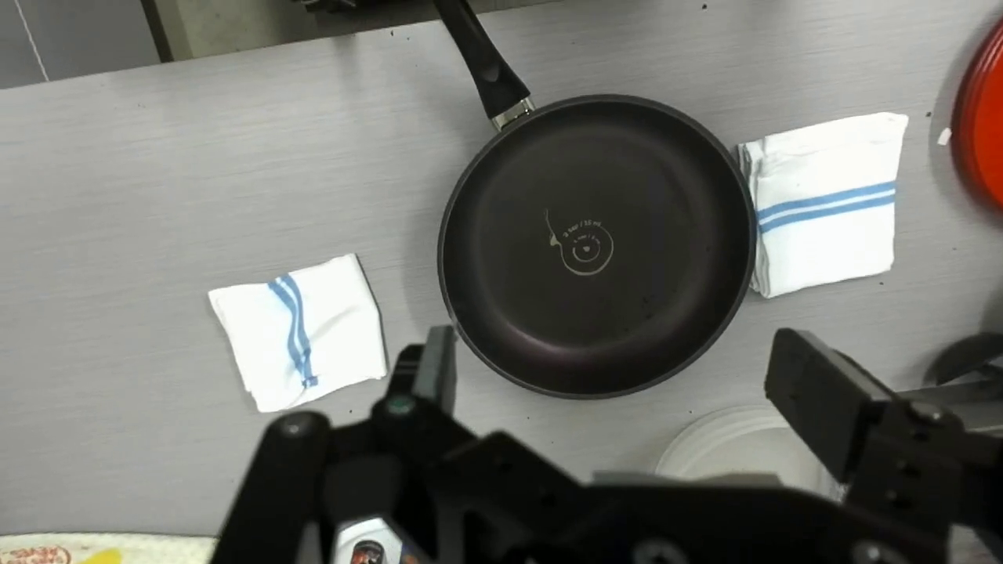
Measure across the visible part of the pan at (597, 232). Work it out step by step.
Real size: about 27.9 cm
Edge pixels: (450, 200), (748, 196)
Apparent size = sqrt((748 - 450)^2 + (200 - 196)^2) = 298 px
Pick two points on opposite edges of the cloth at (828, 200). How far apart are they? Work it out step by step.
Real size: about 16.7 cm
Edge pixels: (822, 124), (836, 281)
Apparent size = sqrt((836 - 822)^2 + (281 - 124)^2) = 158 px
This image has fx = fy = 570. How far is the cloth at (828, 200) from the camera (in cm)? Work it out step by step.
Depth = focal length * real size / apparent size = 570 * 16.7 / 158 = 60.2 cm
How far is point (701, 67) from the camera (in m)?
0.558
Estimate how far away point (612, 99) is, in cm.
52.4
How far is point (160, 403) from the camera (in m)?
0.674
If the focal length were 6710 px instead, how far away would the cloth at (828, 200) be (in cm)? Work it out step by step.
Depth = focal length * real size / apparent size = 6710 * 16.7 / 158 = 709.2 cm
